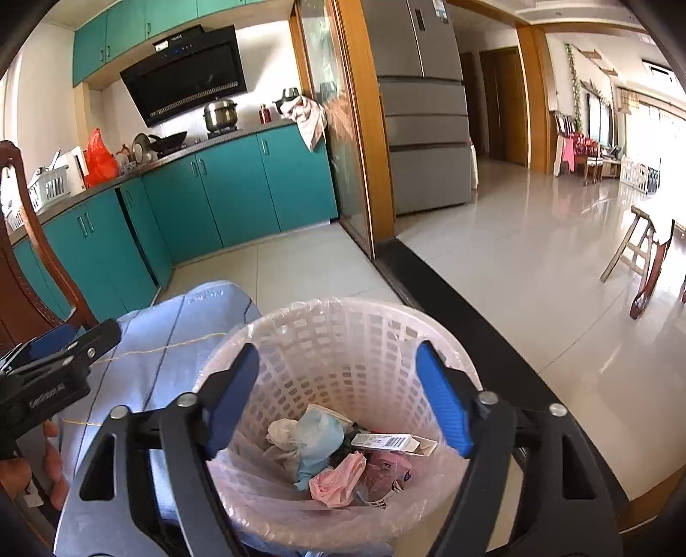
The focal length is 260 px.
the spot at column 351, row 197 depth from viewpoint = 143 cm
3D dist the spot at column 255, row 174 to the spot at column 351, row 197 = 65 cm
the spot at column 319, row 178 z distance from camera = 167 cm
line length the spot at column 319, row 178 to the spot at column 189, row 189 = 88 cm
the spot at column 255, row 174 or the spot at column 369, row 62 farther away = the spot at column 255, row 174
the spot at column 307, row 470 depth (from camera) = 28 cm
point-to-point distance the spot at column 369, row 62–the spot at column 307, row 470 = 149 cm
